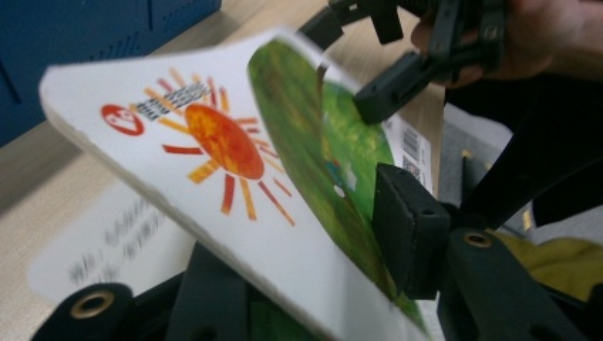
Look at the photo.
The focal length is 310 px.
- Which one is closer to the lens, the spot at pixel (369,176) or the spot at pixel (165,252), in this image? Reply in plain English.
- Depth-wise, of the spot at pixel (369,176) and the spot at pixel (165,252), the nearer is the spot at pixel (165,252).
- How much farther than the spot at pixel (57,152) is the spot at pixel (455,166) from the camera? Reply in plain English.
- The depth offset of the spot at pixel (455,166) relative to the spot at pixel (57,152) is 40.5 inches.
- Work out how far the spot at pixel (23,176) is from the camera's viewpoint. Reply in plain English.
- The spot at pixel (23,176) appears at a camera distance of 5.0 inches.
